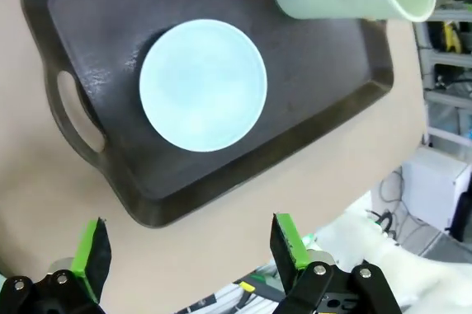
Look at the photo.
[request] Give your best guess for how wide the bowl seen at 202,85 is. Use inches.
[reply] 4.5 in
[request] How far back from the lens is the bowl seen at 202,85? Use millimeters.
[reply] 249 mm
